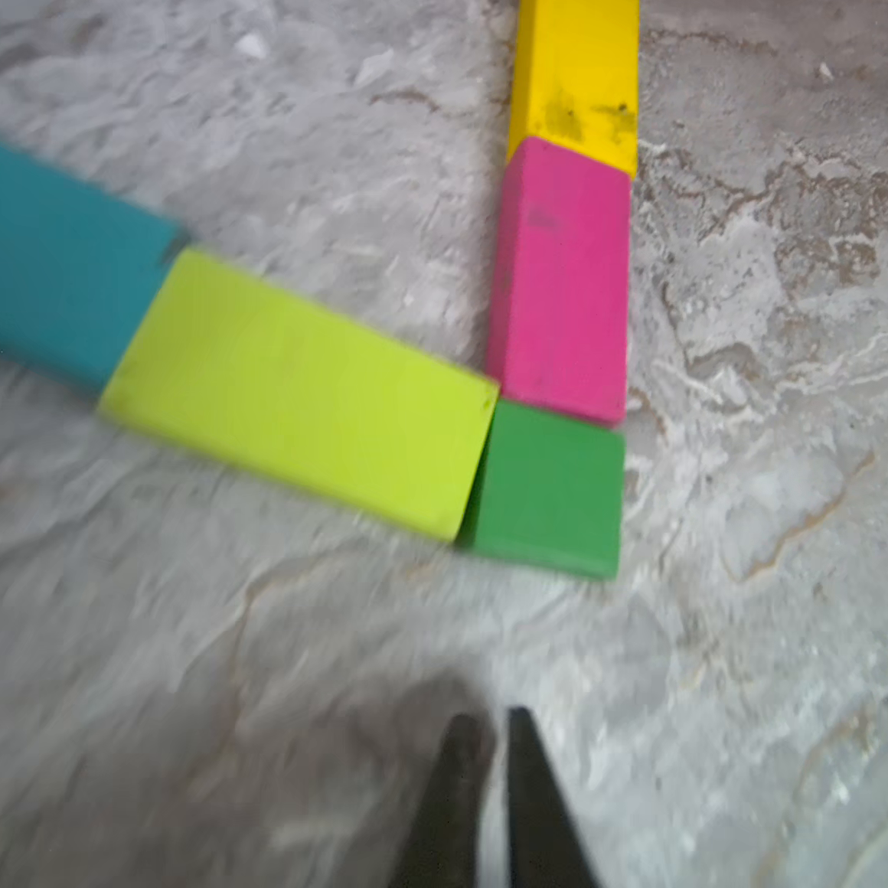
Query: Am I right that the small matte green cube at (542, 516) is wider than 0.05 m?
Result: no
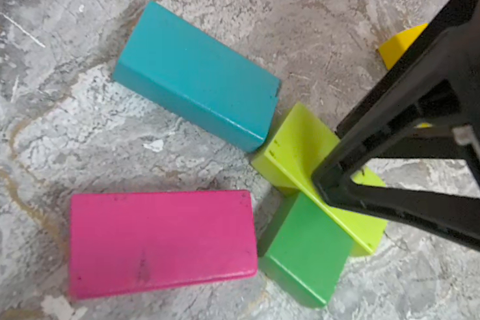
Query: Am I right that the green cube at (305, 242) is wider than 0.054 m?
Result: no
